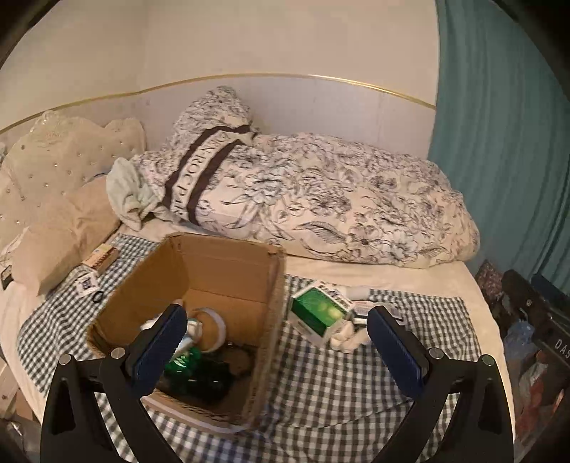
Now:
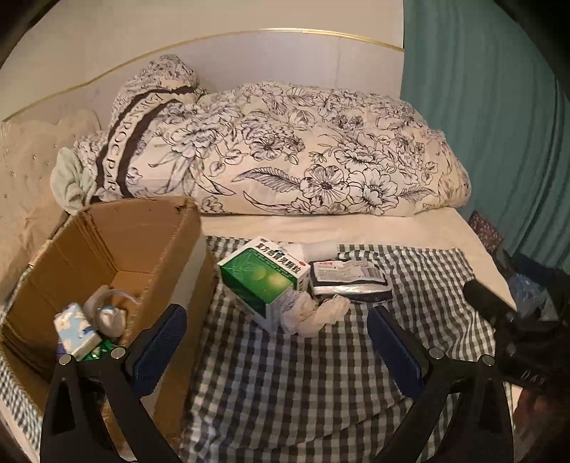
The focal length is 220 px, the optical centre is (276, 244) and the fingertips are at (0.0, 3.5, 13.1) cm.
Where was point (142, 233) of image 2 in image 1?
[229, 265]
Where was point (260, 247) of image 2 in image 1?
[321, 287]
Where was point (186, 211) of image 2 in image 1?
[277, 258]
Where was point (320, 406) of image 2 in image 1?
[353, 400]
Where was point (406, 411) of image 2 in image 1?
[409, 408]
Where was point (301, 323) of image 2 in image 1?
[344, 342]
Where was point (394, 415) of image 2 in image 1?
[401, 410]
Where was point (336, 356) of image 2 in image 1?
[364, 367]
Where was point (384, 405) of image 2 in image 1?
[395, 402]
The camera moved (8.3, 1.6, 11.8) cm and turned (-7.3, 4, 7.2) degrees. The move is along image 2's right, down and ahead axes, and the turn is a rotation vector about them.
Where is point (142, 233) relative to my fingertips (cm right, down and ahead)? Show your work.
Match in image 1: (229, 265)
Lens distortion: too large to triangulate
Estimated depth ≈ 27.7 cm
Right of the camera ≈ -19.4 cm
Down from the camera ≈ -1.6 cm
From the fingertips = (right, down, depth) - fingertips = (-19.4, -1.6, 27.7) - (0.0, 3.5, 13.1) = (-19.4, -5.1, 14.6) cm
Between the fingers? no
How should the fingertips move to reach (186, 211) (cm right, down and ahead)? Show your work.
Match in image 1: (277, 258)
Lens distortion: too large to triangulate
Estimated depth ≈ 22.1 cm
Right of the camera ≈ -9.6 cm
Down from the camera ≈ -3.5 cm
From the fingertips = (right, down, depth) - fingertips = (-9.6, -3.5, 22.1) - (0.0, 3.5, 13.1) = (-9.6, -7.0, 9.0) cm
Between the fingers? no
